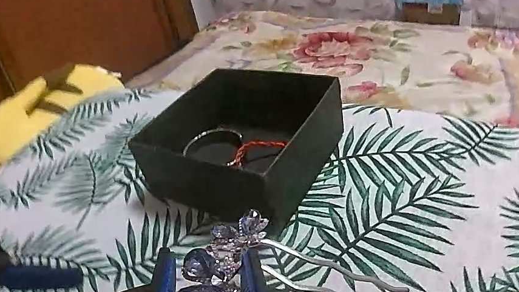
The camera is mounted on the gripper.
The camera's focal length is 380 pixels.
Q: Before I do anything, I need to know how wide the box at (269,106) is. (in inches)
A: It measures about 5.8 inches.
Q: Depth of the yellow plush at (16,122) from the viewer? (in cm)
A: Estimated at 69.5 centimeters.
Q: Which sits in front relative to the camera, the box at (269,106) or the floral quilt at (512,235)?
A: The floral quilt is the nearer one.
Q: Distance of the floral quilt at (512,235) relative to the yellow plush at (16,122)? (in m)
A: My estimate is 0.797 meters.
